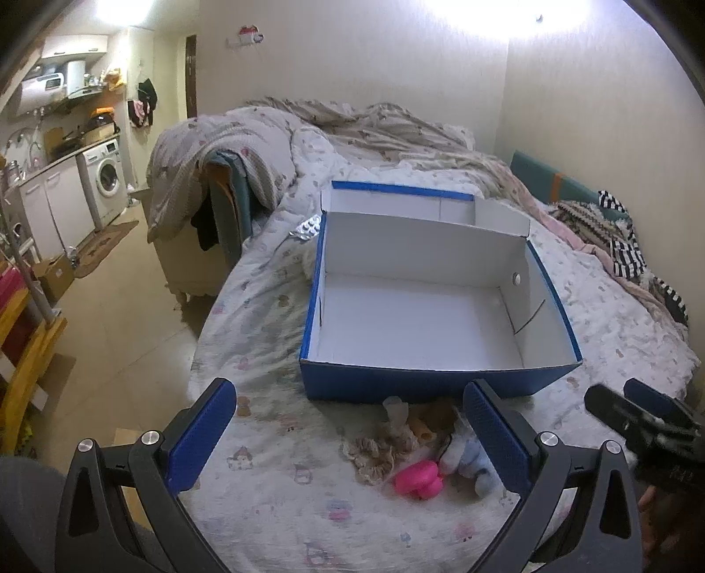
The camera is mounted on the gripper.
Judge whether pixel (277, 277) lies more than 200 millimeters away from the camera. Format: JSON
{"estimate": true}
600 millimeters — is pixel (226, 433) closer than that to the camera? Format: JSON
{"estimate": true}
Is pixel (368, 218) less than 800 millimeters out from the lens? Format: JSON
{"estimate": true}
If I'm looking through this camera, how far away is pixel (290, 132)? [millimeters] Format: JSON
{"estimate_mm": 1006}
